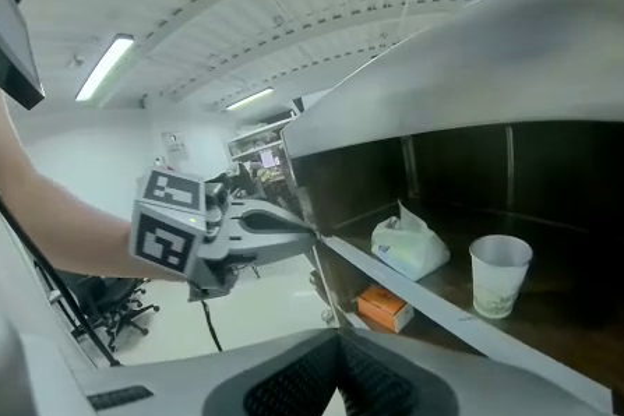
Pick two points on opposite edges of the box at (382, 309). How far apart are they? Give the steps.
True size ≈ 16.0 cm
Edges: (359, 295), (406, 323)
Apparent size = √((406 - 359)² + (323 - 295)²) = 55 px
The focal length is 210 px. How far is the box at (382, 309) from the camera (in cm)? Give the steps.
Depth = focal length · true size / apparent size = 210 · 16.0 / 55 = 61.1 cm
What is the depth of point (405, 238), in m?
0.35
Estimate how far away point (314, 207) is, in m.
0.58
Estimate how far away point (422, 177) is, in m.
0.68
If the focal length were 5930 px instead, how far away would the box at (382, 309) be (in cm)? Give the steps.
Depth = focal length · true size / apparent size = 5930 · 16.0 / 55 = 1725.1 cm
